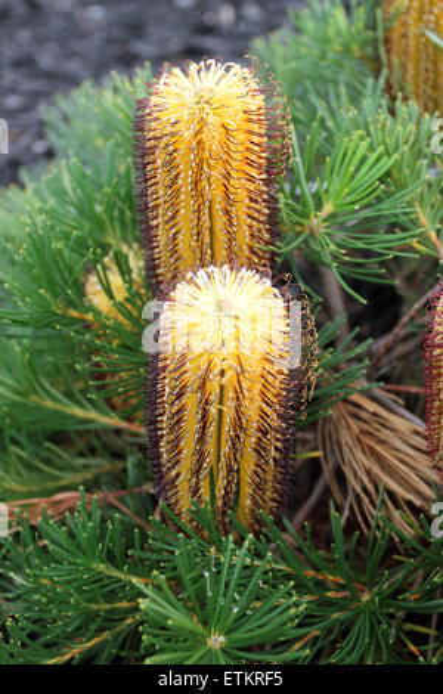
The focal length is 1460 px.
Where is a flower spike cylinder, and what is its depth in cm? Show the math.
Pixel: (228, 393)
Edge pixels: (219, 523), (242, 269)
Size in the image = √((242 − 219)² + (523 − 269)²) = 255 px
Real size ≈ 13.5 cm
Depth = focal length × real size ÷ size in the image = 1460 × 13.5 ÷ 255 = 77.3 cm
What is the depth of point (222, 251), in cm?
82.5
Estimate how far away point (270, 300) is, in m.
0.752
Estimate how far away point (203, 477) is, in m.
0.804
